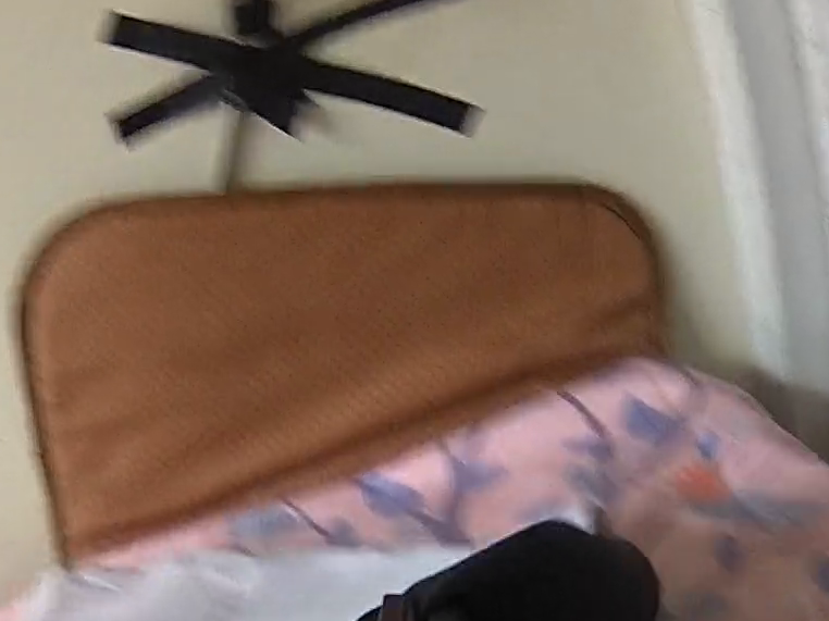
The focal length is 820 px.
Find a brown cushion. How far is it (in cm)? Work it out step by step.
Pixel: (214, 352)
Edge pixels: (290, 190), (376, 462)
Apparent span = √((376 - 290)² + (462 - 190)²) = 285 px
Real span ≈ 16.0 cm
Distance from the camera = focal length · real span / apparent span = 820 · 16.0 / 285 = 46.0 cm
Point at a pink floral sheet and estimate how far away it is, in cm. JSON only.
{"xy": [801, 587], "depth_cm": 28.4}
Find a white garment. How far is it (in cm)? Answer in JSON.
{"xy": [208, 612], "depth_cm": 39.7}
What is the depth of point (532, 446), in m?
0.429
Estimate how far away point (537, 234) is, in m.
0.446
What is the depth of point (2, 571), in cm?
49.2
